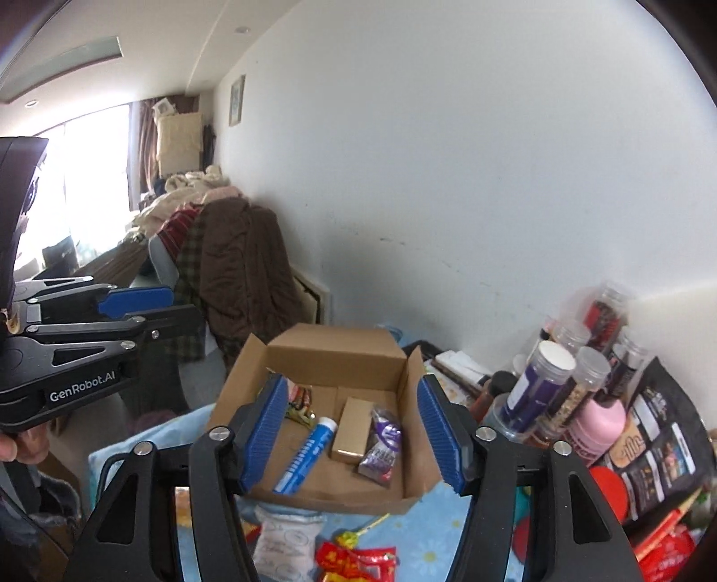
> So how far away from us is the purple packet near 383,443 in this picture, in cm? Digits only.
34.5
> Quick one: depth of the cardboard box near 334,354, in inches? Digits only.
17.4
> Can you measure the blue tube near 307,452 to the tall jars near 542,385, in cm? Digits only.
31.4
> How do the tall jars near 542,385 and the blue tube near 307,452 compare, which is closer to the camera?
tall jars
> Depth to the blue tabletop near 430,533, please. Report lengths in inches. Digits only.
10.3
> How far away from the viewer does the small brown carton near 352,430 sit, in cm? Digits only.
36.6
